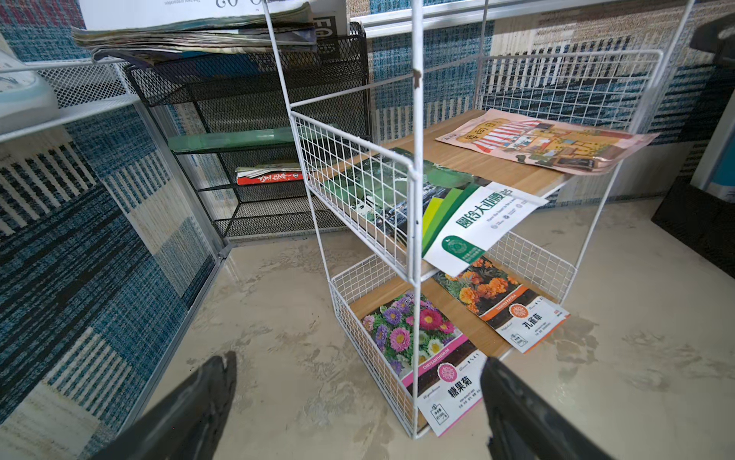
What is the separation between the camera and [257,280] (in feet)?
1.803

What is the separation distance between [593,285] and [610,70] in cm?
37.1

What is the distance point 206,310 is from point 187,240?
16.3 cm

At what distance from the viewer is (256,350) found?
418 millimetres

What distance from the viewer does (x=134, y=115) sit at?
0.459 meters

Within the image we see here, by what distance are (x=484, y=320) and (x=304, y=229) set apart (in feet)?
1.419

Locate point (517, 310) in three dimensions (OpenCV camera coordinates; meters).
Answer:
(0.250, 0.125, 0.395)

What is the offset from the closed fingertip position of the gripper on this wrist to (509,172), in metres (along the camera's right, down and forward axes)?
(0.145, -0.095, 0.146)

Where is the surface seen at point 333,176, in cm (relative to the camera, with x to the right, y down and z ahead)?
(-2.5, -5.0, 29.3)

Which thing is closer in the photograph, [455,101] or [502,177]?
[502,177]

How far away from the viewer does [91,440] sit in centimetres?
35.7

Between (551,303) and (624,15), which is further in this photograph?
(624,15)

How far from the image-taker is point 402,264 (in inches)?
7.41

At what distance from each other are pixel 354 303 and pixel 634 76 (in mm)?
650

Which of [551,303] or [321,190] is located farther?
[551,303]

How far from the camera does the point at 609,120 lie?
51.3cm

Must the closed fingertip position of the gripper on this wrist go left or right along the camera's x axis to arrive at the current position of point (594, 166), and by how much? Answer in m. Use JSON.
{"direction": "right", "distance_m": 0.210}

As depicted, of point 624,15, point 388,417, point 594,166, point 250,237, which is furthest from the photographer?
point 250,237

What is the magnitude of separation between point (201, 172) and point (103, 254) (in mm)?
252

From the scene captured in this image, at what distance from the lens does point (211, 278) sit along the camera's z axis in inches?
23.21

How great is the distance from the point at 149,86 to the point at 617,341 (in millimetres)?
786

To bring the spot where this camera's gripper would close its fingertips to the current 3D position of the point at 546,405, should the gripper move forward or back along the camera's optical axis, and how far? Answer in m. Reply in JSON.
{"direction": "back", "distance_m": 0.024}

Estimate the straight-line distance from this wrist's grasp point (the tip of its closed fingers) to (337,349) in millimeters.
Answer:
336

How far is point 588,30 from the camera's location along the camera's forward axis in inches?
17.37

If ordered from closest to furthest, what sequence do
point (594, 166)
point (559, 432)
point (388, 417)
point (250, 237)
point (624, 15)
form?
point (559, 432) < point (594, 166) < point (388, 417) < point (624, 15) < point (250, 237)

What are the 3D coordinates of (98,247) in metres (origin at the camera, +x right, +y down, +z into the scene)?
(-0.388, 0.034, 0.388)

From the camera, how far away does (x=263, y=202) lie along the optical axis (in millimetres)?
634
